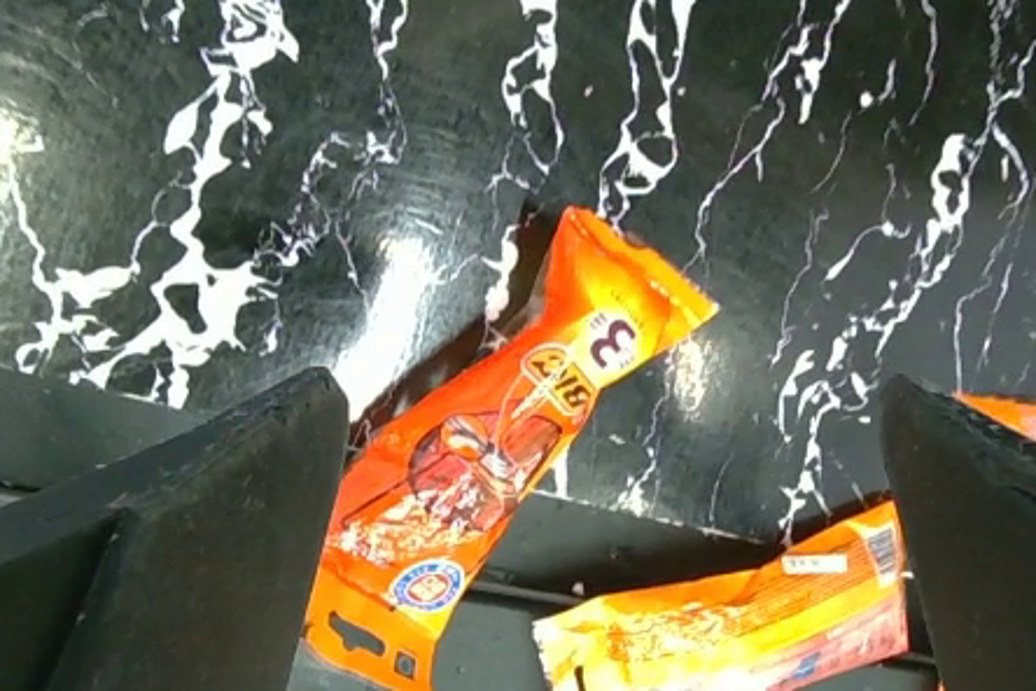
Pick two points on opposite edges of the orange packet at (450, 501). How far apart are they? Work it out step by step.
True span ≈ 17.5 cm
Endpoints: (334, 663), (636, 245)
Span in the image = √((636 − 334)² + (663 − 245)²) = 516 px
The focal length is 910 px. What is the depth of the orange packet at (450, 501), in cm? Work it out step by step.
Depth = focal length × true span / span in the image = 910 × 17.5 / 516 = 30.9 cm
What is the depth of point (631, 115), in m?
0.35
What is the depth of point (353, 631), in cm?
30.7
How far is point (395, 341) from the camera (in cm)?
31.3
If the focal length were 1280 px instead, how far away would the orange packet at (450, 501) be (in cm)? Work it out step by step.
Depth = focal length × true span / span in the image = 1280 × 17.5 / 516 = 43.4 cm
